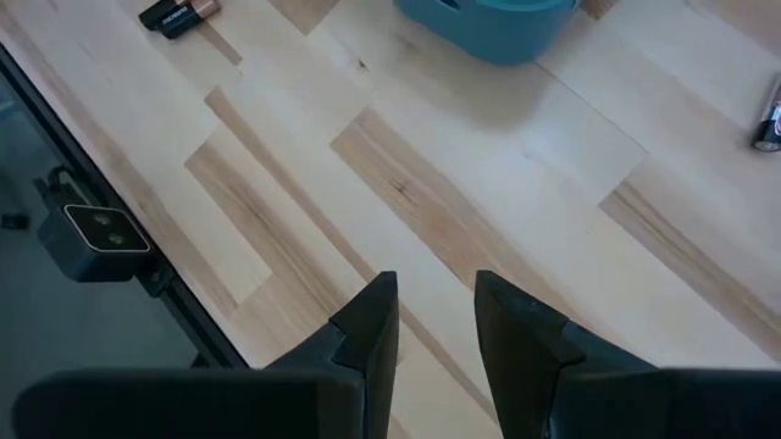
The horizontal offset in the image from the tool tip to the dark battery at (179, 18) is 17.3 centimetres left.
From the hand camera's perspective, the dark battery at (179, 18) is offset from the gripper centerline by 9.6 centimetres up.
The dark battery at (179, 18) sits 29.7 centimetres from the camera.
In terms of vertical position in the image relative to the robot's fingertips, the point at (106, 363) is further down.
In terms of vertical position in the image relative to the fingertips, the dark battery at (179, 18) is further up.
